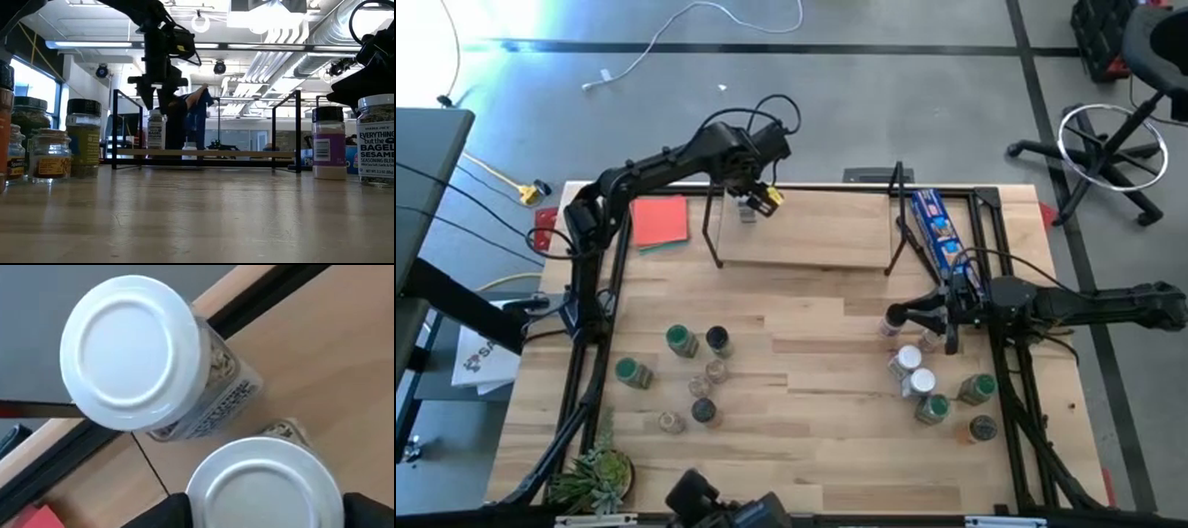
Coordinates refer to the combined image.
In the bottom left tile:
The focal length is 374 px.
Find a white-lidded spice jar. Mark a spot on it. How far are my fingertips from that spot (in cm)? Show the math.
Where the fingertips would meet: at (260, 512), depth: about 11.0 cm
White-lidded spice jar: at (265, 511), depth: about 10.2 cm
Ahead = object depth - fingertip depth = 10.2 - 11.0 = -0.8 cm
Right of the fingertips: about 0.1 cm
Down from the fingertips: about -0.1 cm
Straight-line distance = sqrt(ahead^2 + right^2 + down^2) = sqrt((-0.8)^2 + 0.1^2 + (-0.1)^2) = 0.8 cm
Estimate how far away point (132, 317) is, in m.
0.095
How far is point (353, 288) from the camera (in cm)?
18.3
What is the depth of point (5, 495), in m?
0.274
